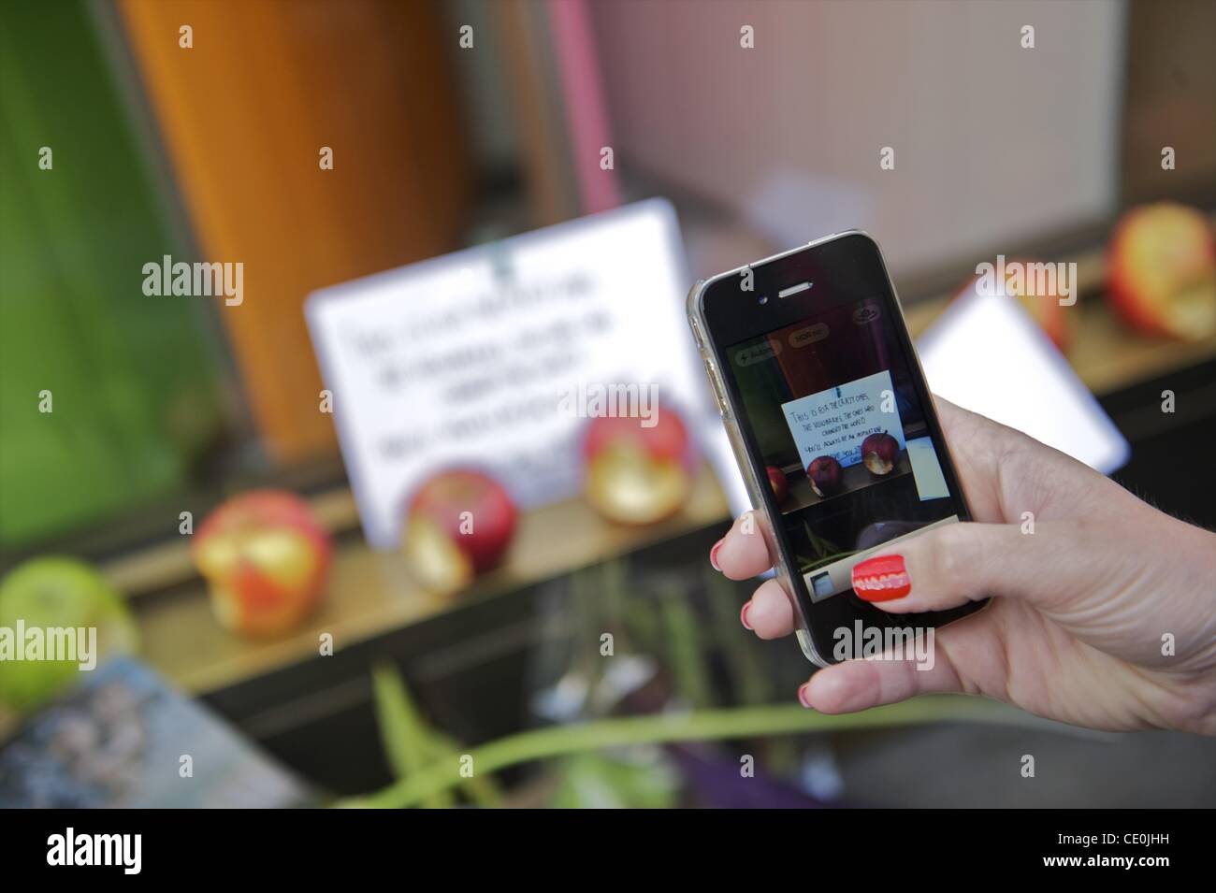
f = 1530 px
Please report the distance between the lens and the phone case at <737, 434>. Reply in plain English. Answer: 435 millimetres from the camera.
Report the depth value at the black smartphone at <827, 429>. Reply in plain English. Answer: Close to 433 millimetres.
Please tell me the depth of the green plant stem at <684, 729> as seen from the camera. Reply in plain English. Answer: Depth: 689 millimetres.
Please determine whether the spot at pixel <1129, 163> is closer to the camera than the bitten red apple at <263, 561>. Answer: nope
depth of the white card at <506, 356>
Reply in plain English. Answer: Estimated at 779 millimetres.
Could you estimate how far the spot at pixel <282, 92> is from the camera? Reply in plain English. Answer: Roughly 774 millimetres from the viewpoint.
